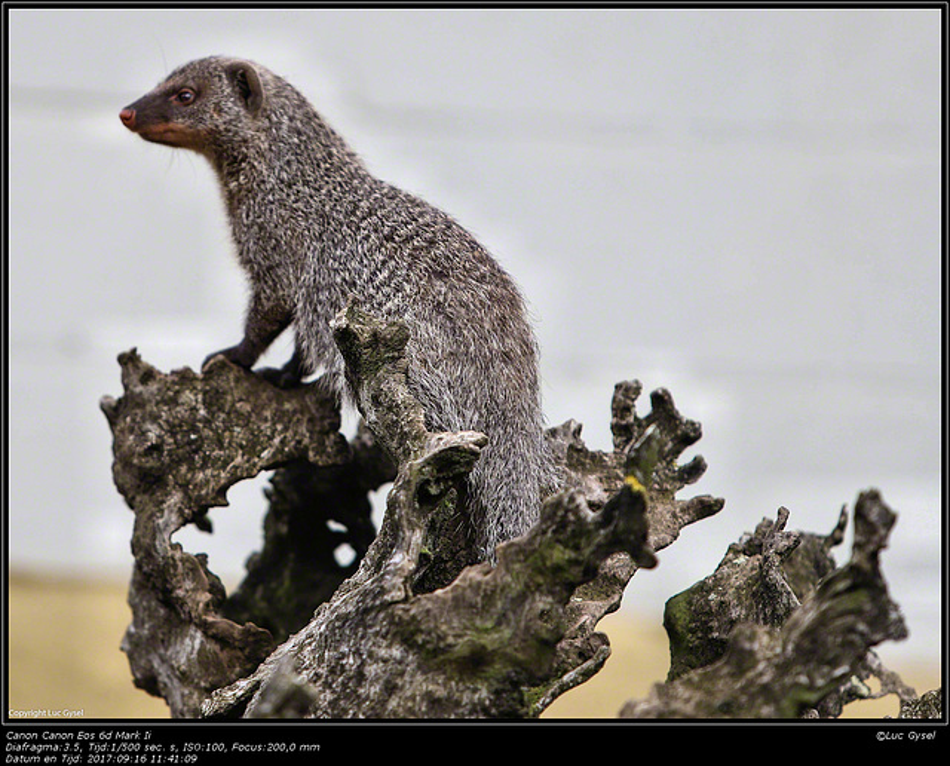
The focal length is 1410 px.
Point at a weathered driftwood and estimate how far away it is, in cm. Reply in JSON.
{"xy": [435, 578], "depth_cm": 79.5}
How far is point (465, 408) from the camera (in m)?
0.831
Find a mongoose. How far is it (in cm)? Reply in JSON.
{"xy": [370, 266], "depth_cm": 88.7}
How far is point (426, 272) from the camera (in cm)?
87.0
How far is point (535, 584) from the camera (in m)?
0.642
